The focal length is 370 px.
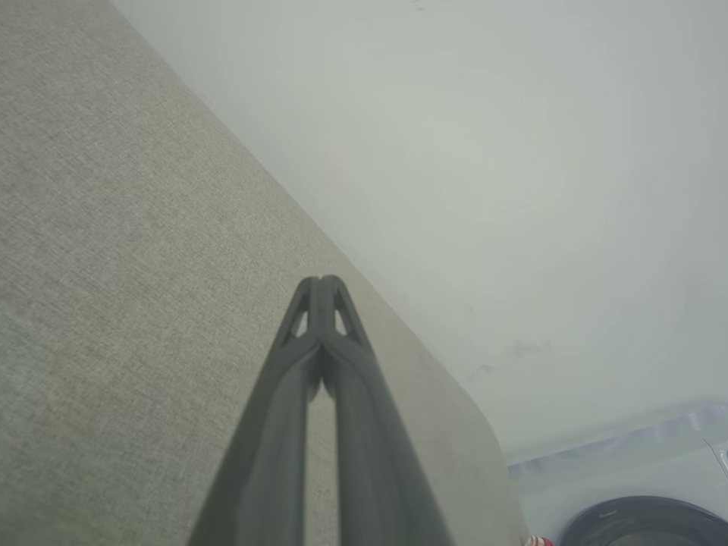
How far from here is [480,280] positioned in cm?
76.2

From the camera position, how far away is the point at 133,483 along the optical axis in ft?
0.50

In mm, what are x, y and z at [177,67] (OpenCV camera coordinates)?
(-265, -295, 497)

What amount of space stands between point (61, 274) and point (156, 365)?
0.204 feet

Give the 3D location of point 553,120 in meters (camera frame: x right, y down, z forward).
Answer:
(0.290, -0.235, 0.579)

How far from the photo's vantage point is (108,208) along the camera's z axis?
7.78 inches

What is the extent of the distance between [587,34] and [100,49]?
59.2 centimetres

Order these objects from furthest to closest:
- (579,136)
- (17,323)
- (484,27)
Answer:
(579,136)
(484,27)
(17,323)

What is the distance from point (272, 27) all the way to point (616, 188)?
61.3 centimetres

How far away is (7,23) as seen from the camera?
0.20 meters

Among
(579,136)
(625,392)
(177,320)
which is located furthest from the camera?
(625,392)

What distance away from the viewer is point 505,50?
51.6 centimetres

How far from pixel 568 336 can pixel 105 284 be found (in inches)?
36.19

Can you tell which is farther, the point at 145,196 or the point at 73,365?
the point at 145,196

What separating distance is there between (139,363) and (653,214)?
83.0cm

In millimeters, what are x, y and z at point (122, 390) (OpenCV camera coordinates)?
(-111, 54, 163)

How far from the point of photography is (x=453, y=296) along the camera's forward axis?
0.78 meters

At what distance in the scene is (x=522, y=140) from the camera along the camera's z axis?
1.954ft

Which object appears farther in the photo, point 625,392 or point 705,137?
point 625,392

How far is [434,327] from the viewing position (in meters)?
0.84

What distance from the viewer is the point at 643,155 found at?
24.52 inches

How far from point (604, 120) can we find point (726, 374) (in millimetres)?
811

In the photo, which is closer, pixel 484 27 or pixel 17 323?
pixel 17 323
